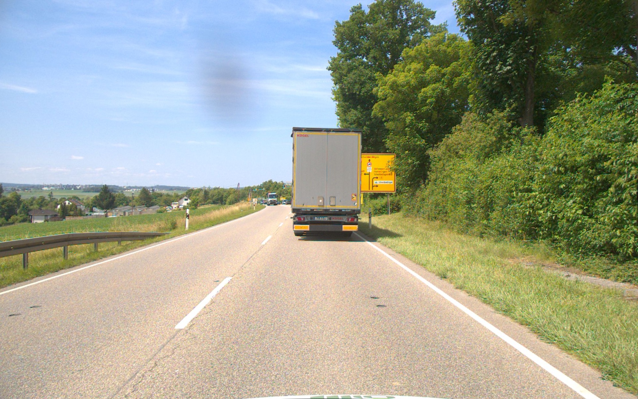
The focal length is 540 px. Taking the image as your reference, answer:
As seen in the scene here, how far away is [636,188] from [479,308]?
5.19 metres

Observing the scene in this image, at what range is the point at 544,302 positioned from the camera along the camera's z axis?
759 centimetres

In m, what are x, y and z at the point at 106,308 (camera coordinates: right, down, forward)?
(-3.19, 1.56, 7.86)

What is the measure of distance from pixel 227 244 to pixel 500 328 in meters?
13.5

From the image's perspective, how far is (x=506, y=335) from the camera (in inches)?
246

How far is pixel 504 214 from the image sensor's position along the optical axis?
17.0m

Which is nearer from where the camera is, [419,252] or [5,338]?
[5,338]

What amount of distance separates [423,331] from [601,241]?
712 cm

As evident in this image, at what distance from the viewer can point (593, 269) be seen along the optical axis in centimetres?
1142

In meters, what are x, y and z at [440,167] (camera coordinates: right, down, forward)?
(6.44, -1.51, 29.74)

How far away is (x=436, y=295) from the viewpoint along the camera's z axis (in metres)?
8.74

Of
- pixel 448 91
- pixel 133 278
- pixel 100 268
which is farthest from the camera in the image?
pixel 448 91

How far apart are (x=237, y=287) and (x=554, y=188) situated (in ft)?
28.4

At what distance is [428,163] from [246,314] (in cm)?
2918

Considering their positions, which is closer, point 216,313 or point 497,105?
point 216,313

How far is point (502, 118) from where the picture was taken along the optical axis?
20842 millimetres

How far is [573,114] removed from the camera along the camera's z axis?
13177mm

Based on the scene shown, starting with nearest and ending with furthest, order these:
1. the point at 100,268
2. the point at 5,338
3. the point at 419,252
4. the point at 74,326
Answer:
the point at 5,338
the point at 74,326
the point at 100,268
the point at 419,252

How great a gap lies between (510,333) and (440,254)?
7611 millimetres

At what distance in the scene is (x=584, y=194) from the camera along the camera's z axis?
12.3 metres

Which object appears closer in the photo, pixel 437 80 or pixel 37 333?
pixel 37 333

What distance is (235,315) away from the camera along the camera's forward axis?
702 centimetres

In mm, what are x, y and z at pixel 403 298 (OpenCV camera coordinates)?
(1248, 1535, 8489)
